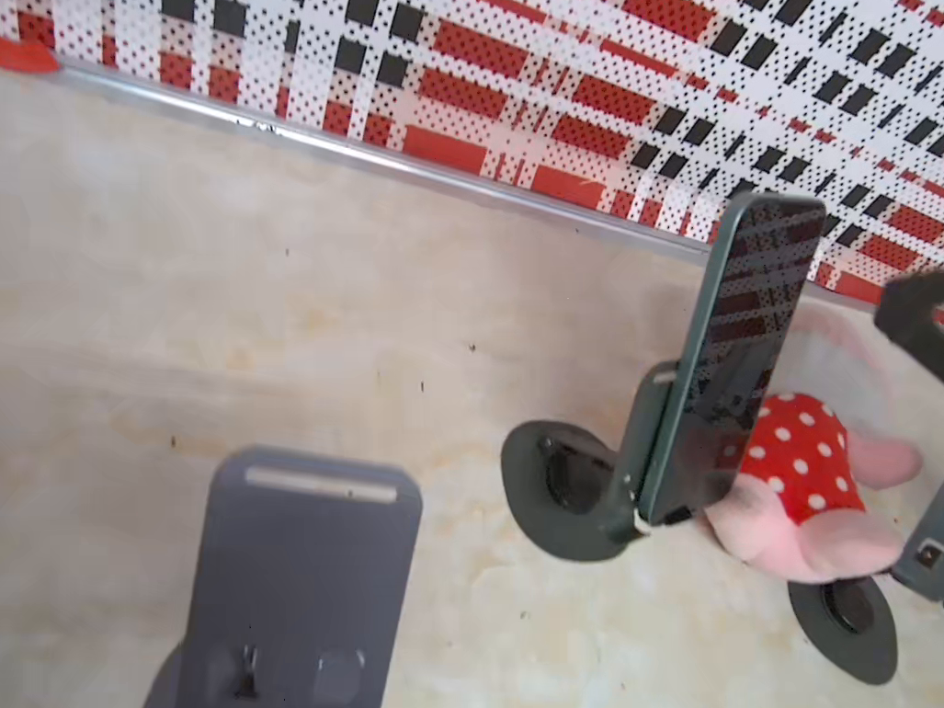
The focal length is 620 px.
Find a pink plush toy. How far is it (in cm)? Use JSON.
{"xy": [795, 521], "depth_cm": 33.6}
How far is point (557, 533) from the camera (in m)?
0.33
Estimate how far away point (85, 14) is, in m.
0.39
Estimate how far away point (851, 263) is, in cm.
65.2
